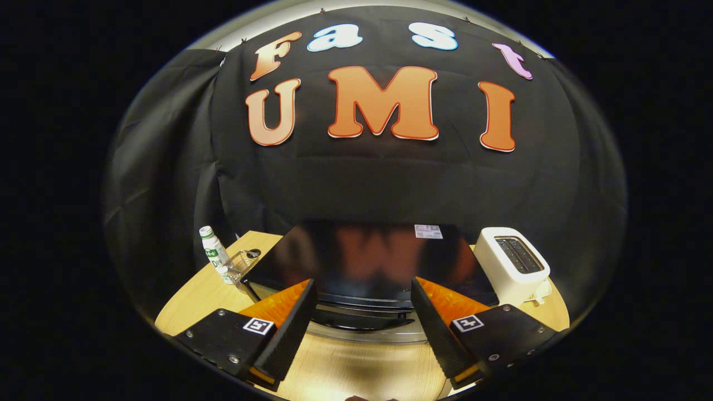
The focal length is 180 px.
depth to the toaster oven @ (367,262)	21.5 centimeters.
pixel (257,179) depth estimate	70.5 centimeters.
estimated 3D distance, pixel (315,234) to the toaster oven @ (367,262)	10.6 centimeters.
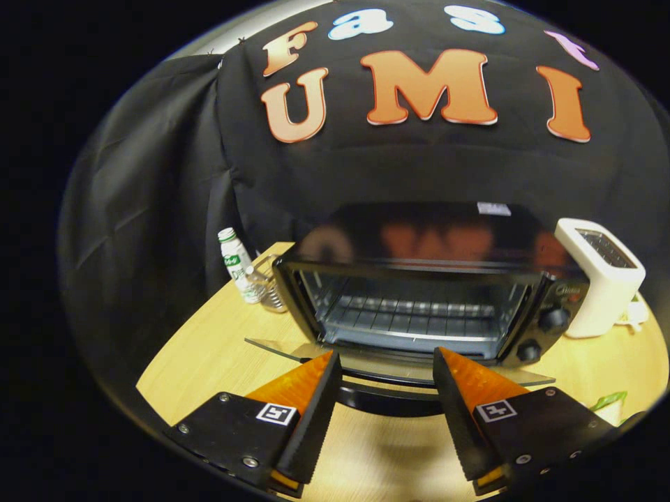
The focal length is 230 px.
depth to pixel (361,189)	68.1 centimeters.
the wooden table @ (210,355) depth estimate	35.5 centimeters.
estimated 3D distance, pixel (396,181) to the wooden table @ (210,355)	67.2 centimeters.
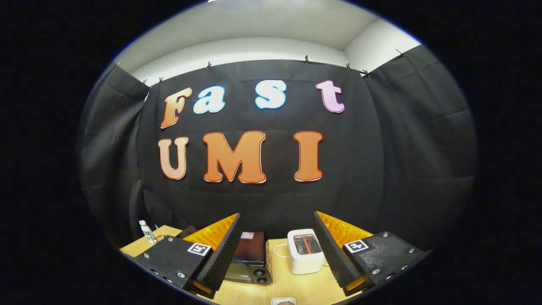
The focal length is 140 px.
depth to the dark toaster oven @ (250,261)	26.0 centimeters.
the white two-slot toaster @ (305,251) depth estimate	33.0 centimeters.
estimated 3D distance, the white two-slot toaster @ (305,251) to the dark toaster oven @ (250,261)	17.3 centimeters.
